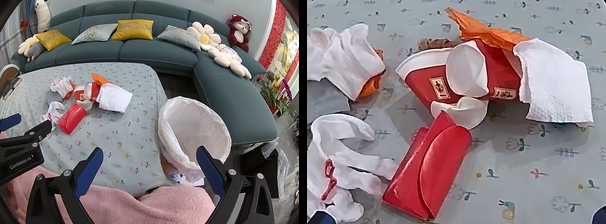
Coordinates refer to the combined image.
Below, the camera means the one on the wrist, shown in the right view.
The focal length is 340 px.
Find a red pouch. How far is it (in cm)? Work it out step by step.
Position in the image: (424, 172)
Edge pixels: (406, 212), (453, 121)
Span in pixels = √((453 − 406)² + (212 − 121)²) = 102 px
Physical span ≈ 9.2 cm
Distance from the camera = focal length × physical span / span in pixels = 340 × 9.2 / 102 = 30.7 cm
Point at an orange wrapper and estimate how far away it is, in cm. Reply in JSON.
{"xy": [486, 30], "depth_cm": 34.9}
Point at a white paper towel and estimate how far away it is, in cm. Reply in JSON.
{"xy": [556, 88], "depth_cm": 32.4}
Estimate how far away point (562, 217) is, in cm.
28.5
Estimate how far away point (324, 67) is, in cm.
34.3
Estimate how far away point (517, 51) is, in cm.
32.6
